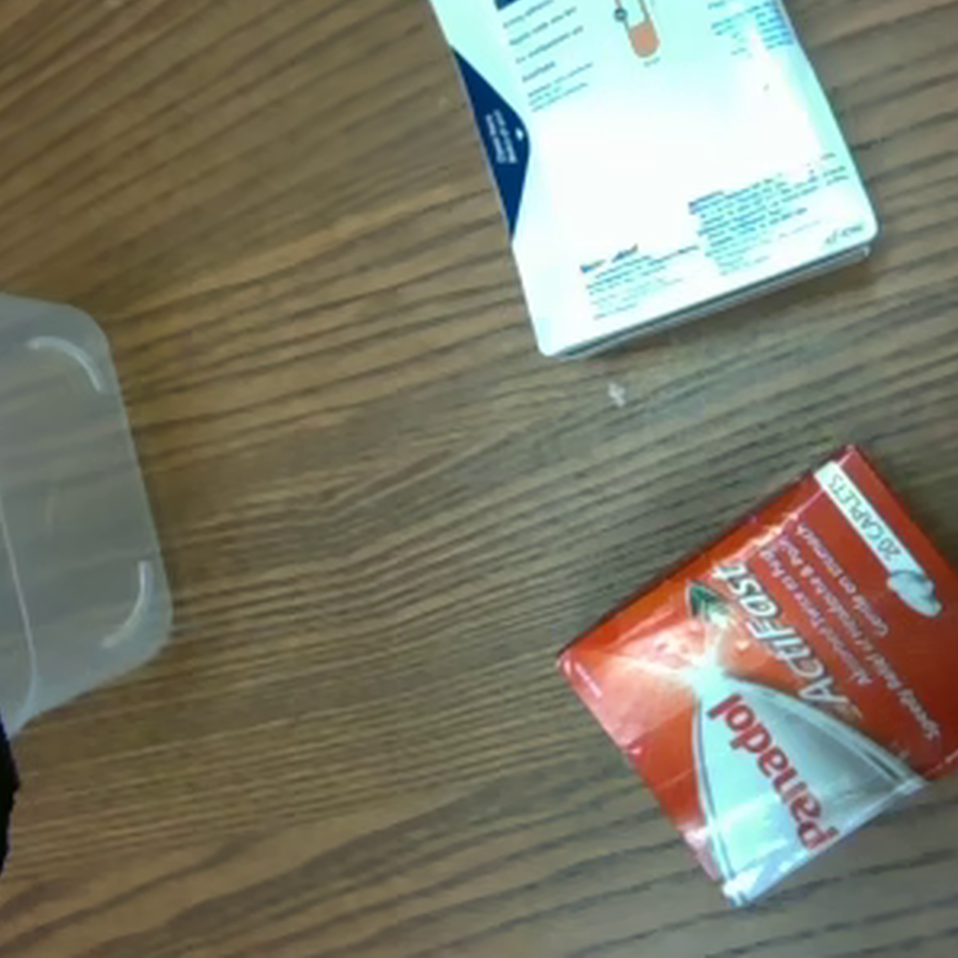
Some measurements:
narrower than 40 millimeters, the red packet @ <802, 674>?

No.

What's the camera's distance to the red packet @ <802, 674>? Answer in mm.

About 233 millimeters.

